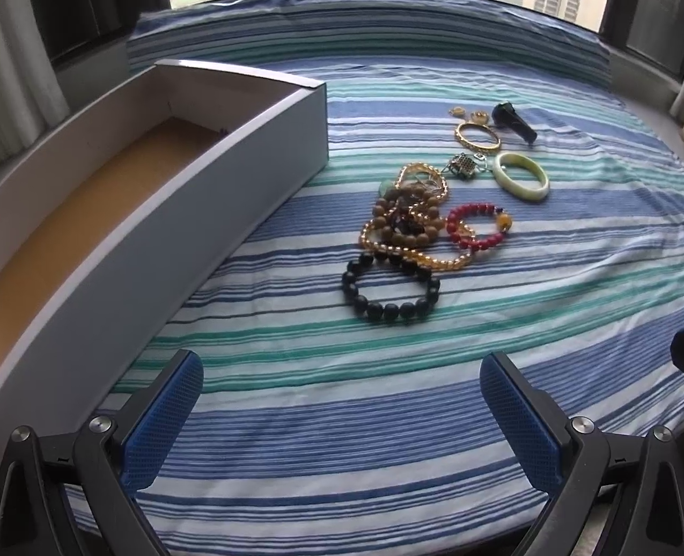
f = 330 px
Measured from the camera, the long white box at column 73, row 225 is 315 millimeters away.
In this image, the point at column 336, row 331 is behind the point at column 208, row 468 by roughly 61 millimeters.
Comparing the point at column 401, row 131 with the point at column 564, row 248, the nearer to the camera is the point at column 564, row 248.
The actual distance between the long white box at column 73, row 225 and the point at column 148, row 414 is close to 389 millimeters.
